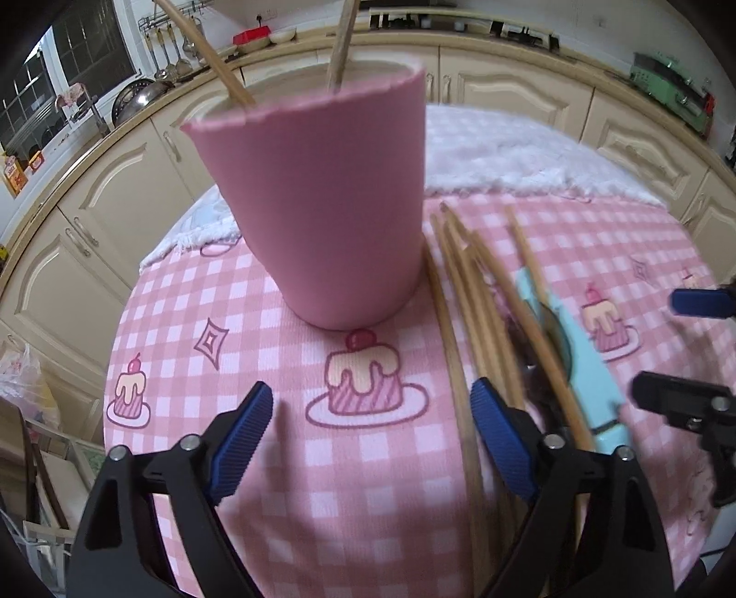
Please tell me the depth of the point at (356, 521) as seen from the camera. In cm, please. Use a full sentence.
The distance between the lens and the point at (356, 521) is 9.4 cm.
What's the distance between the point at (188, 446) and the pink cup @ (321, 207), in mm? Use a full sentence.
The real-world distance between the point at (188, 446) and the pink cup @ (321, 207) is approximately 82 mm.
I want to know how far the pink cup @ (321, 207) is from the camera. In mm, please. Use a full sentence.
The camera is separated from the pink cup @ (321, 207) by 77 mm.
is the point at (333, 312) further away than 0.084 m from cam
Yes.
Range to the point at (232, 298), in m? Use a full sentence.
Looking through the camera, the point at (232, 298) is about 0.160 m away.
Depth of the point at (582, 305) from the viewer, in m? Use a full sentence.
From the viewpoint of this photo, the point at (582, 305) is 0.134 m away.
